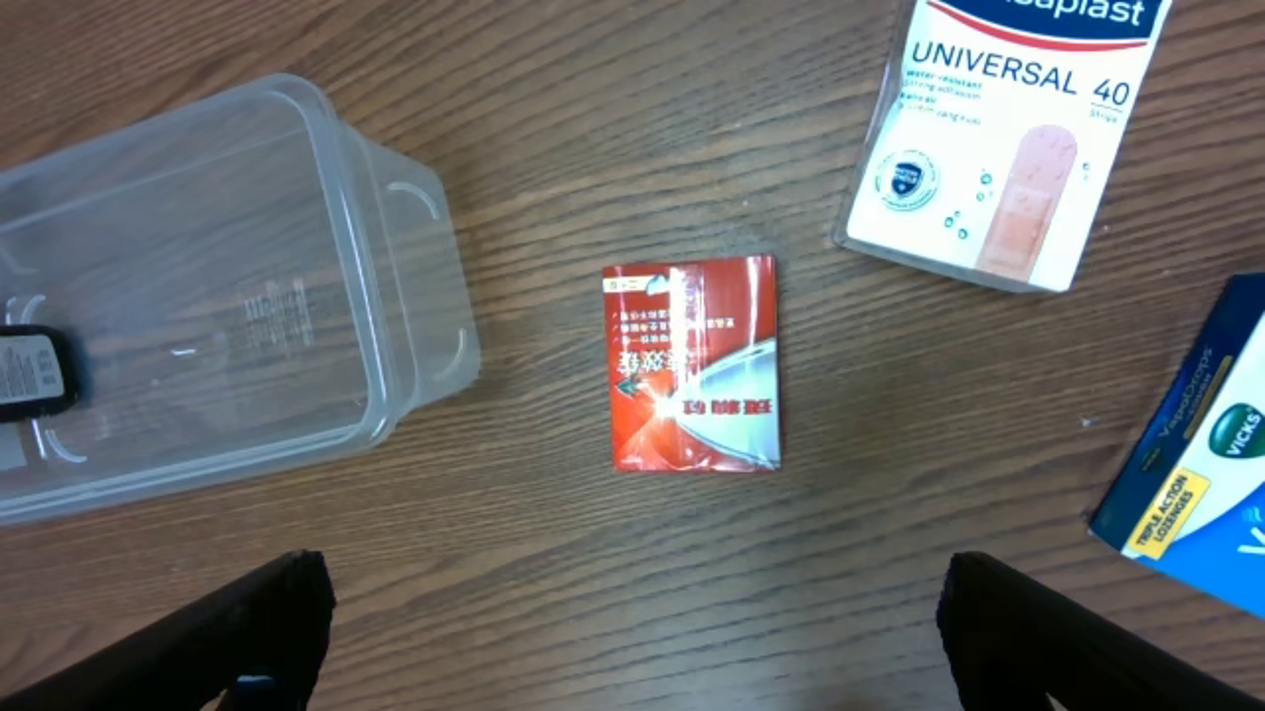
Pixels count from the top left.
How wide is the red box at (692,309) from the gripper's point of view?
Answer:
About 67 millimetres.
